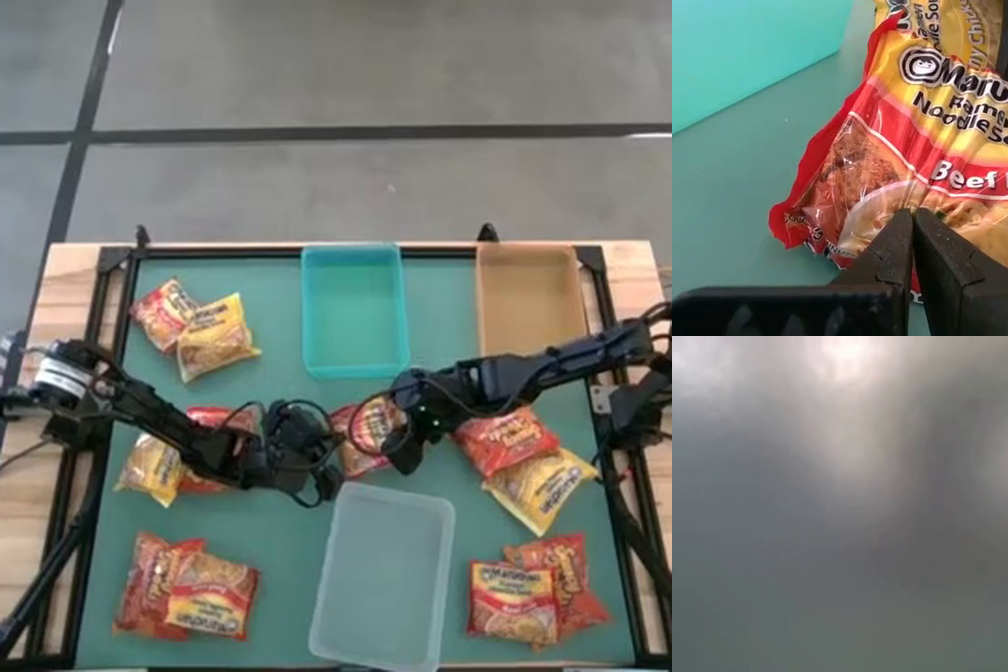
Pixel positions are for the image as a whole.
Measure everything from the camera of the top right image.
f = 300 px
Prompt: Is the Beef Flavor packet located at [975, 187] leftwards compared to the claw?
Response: no

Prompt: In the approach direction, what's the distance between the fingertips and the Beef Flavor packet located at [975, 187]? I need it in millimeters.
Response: Depth-wise, along the approach, the Beef Flavor packet located at [975, 187] lies in front of the fingers by 8 mm.

